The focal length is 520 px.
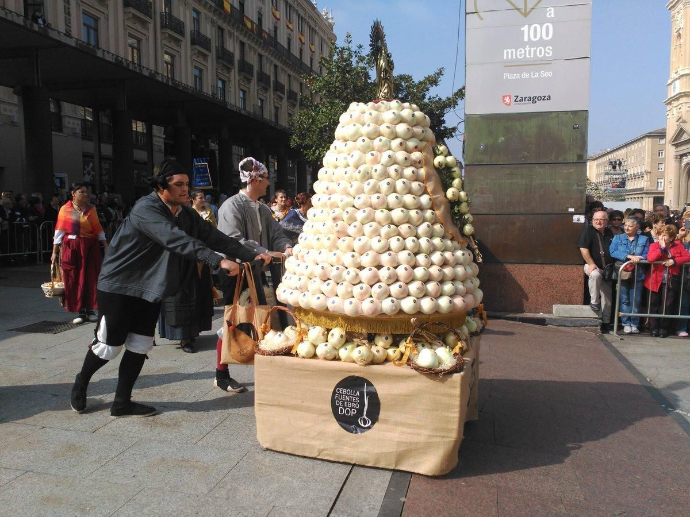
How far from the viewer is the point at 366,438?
3107 millimetres

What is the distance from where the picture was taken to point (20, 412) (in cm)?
387

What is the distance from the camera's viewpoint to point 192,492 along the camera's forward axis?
2816 mm

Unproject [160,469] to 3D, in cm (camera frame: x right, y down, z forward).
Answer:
(-109, 124, 306)

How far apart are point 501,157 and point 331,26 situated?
57.0 m

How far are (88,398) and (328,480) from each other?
7.54 feet

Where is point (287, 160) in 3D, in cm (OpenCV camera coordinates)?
(-450, -763, 4031)

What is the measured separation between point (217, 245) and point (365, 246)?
1355 millimetres

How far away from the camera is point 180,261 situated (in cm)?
373

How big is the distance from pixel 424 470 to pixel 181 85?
20433 millimetres

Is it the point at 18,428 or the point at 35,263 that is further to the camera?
the point at 35,263

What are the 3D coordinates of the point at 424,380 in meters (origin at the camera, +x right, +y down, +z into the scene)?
(0.45, 0.70, 2.96)

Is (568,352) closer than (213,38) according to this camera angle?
Yes

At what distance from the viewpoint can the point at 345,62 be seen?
22.5 metres

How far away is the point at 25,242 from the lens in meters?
11.9

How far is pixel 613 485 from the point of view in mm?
3027

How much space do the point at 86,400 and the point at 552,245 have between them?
252 inches

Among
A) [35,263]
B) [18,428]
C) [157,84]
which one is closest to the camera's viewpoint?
[18,428]

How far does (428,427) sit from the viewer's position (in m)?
2.98

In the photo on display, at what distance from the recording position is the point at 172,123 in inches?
1101

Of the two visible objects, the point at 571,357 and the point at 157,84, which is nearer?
the point at 571,357

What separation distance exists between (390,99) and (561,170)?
4821mm

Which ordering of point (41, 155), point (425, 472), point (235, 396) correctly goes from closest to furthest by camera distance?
point (425, 472) → point (235, 396) → point (41, 155)
